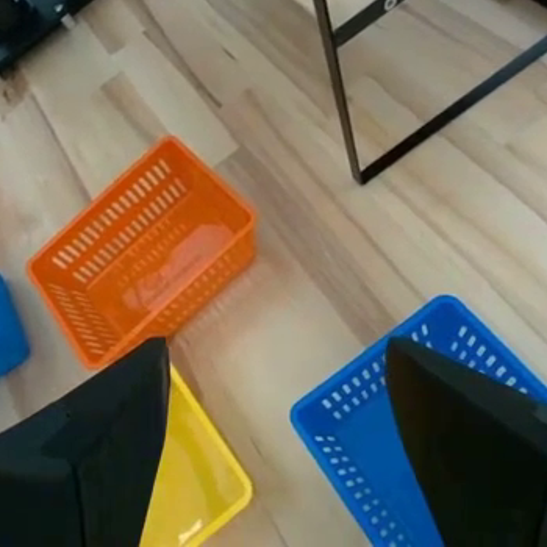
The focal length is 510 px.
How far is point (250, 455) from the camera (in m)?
0.34
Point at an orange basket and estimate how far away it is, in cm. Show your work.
Position in the image: (155, 247)
Opposite edges: (93, 203), (192, 313)
Span in the image = √((192 − 93)² + (313 − 203)²) = 148 px
Real span ≈ 11.5 cm
Depth = focal length × real span ÷ span in the image = 510 × 11.5 ÷ 148 = 39.6 cm
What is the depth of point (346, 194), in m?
0.39
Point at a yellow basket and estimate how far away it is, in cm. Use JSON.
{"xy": [200, 494], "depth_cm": 33.5}
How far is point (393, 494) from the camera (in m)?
0.30
